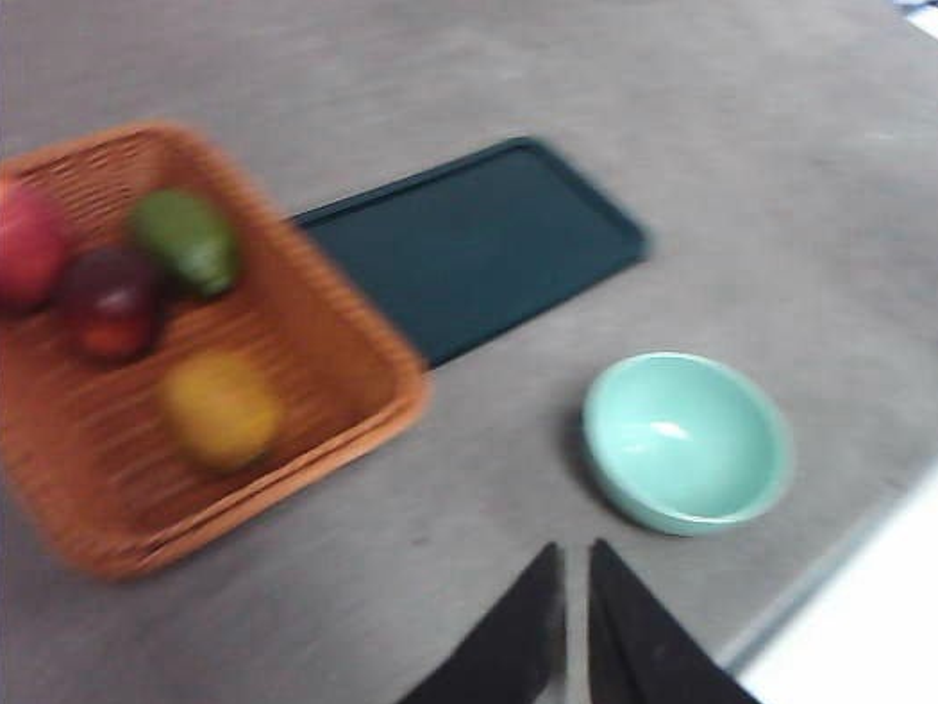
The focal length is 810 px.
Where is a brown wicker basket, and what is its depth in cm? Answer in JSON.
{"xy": [93, 463], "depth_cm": 44.1}
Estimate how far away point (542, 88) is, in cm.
76.2
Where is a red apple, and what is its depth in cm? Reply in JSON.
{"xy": [31, 234], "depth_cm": 45.4}
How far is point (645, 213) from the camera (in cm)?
68.1
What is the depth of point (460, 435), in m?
0.511
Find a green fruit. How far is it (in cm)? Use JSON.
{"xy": [174, 222], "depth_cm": 48.8}
